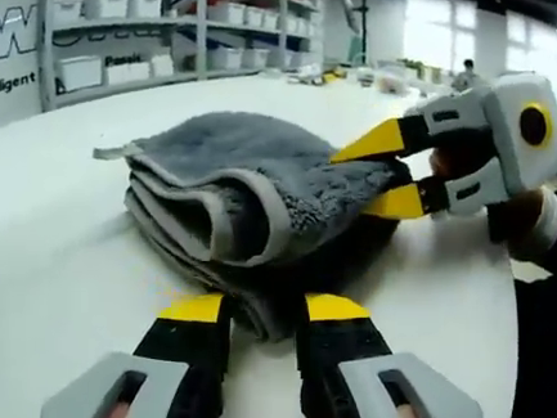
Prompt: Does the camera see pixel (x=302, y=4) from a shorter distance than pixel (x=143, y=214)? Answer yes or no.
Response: no

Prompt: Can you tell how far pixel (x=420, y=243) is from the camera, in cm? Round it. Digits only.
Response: 21

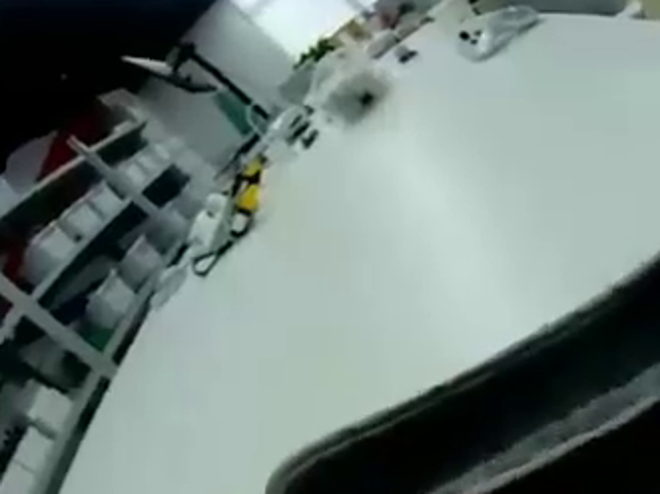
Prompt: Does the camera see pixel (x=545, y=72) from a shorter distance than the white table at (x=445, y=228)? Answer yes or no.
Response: no

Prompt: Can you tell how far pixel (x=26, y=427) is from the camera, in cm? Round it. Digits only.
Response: 189

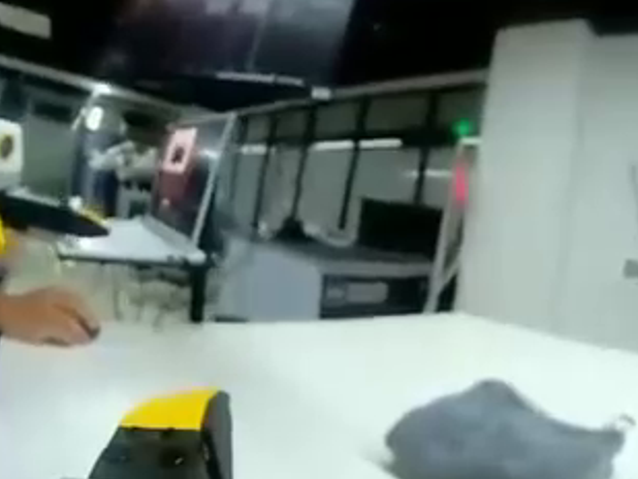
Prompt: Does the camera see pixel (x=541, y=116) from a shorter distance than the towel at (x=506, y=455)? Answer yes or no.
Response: no

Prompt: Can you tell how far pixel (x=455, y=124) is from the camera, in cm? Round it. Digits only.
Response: 372

